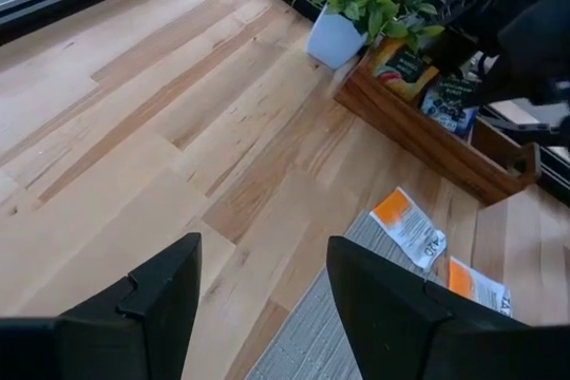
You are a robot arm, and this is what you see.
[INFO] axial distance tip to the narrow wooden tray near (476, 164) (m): 0.296
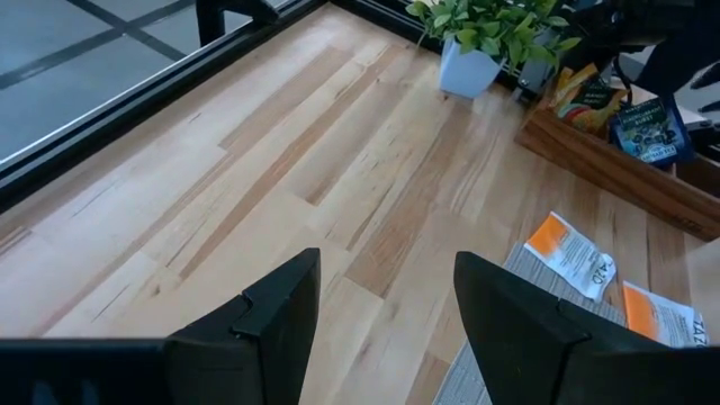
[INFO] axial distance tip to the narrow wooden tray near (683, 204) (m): 0.275
